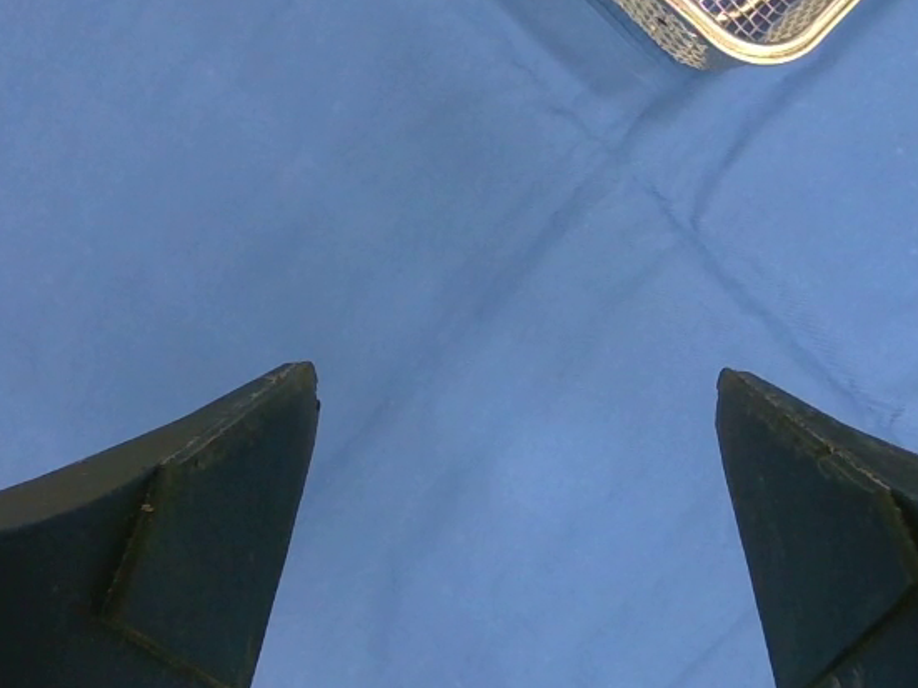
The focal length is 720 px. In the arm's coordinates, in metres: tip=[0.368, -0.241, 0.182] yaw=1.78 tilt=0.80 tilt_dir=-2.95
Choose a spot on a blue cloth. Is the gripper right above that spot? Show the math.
Blue cloth: pixel (244, 132)
Where the gripper would land: (515, 310)
Error right in the image ≈ -0.111 m
Error up in the image ≈ 0.075 m
Image right, in the arm's axes = (cos(yaw), sin(yaw)) = (cos(1.78), sin(1.78)) = (-0.208, 0.978)
Image up, in the arm's axes = (-sin(yaw), cos(yaw)) = (-0.978, -0.208)
Move = error right × image right + error up × image up = -0.111 × (-0.208, 0.978) + 0.075 × (-0.978, -0.208) = (-0.050, -0.124) m
Target = tip + move = (0.368, -0.241) + (-0.050, -0.124) = (0.318, -0.365) m
Length of the move = √((-0.050)² + (-0.124)²) = 0.134 m
Lined up (within 0.02 m)? 0.134 ≥ 0.02, so no
